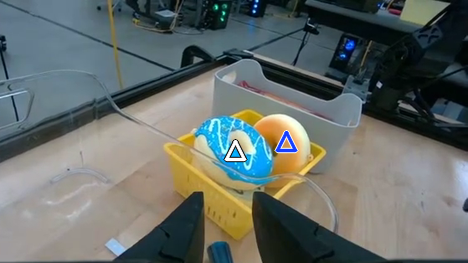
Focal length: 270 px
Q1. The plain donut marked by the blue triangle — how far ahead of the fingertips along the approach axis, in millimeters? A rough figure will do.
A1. 180

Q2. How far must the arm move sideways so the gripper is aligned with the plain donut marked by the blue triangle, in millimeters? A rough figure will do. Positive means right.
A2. 79

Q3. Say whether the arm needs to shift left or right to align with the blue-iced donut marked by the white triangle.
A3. right

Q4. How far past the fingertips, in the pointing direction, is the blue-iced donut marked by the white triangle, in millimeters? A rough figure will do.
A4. 140

